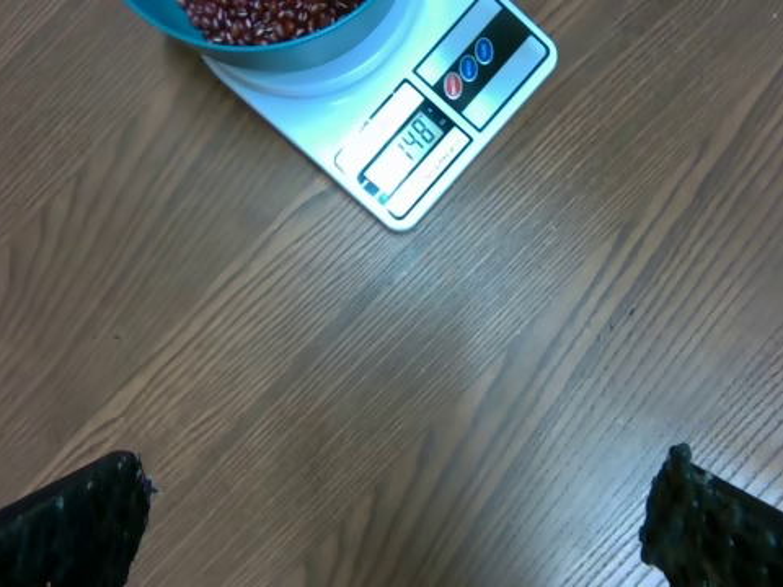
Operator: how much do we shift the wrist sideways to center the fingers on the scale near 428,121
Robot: right: 14 mm
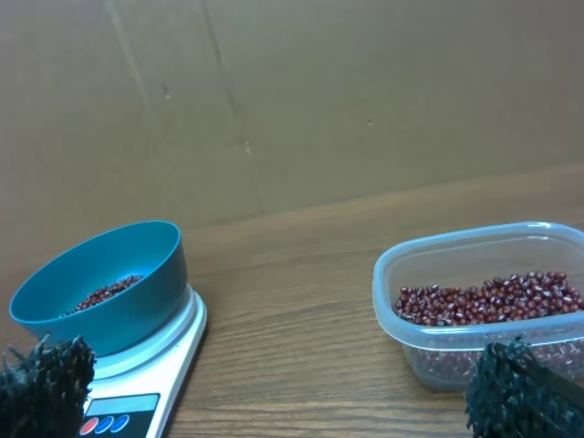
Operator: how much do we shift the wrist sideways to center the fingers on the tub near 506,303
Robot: right: 177 mm
